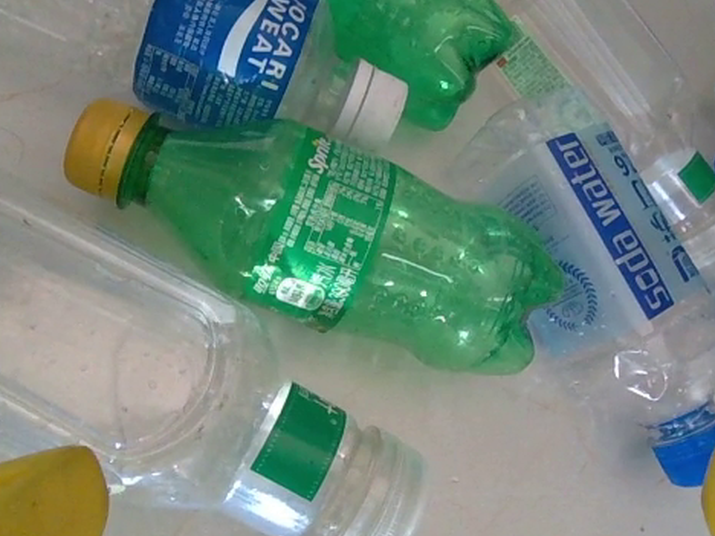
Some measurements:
Viewing this image upside down (turned, not mirrored), which side of the yellow cap at (109, 124) is the green bottle at (306, 226) on, left or right?
left

After a horizontal mirror of the image, is the yellow cap at (109, 124) found to the right or left of the green bottle at (306, 226)?
right

On a crowded shelf, which would be harder to squeeze into a gap, the yellow cap at (109, 124) or the green bottle at (306, 226)?
the green bottle

